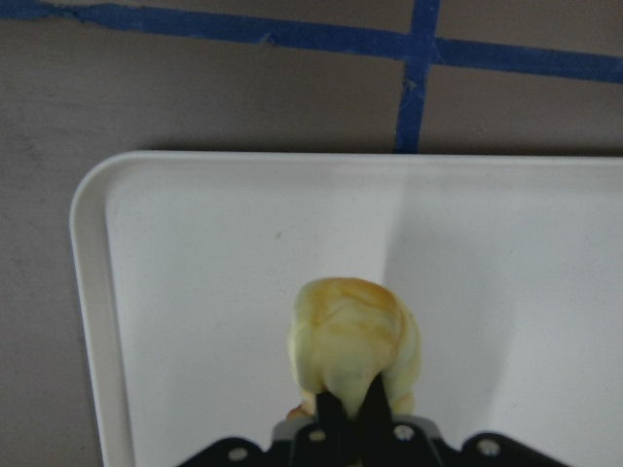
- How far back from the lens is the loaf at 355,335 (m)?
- 0.138 m.
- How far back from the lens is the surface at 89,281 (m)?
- 0.209 m.
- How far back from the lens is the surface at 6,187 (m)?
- 0.203 m.
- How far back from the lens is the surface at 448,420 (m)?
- 0.224 m.
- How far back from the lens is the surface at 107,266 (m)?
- 0.209 m.
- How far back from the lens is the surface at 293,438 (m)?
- 0.115 m.
